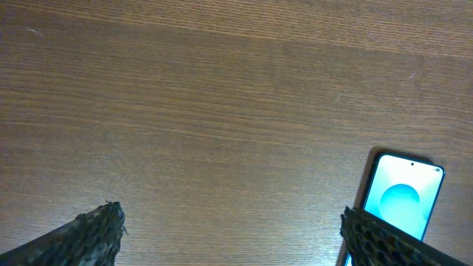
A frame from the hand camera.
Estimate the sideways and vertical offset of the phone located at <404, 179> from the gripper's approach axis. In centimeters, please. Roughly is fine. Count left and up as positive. -18, -9
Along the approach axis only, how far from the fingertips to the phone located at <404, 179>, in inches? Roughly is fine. 5
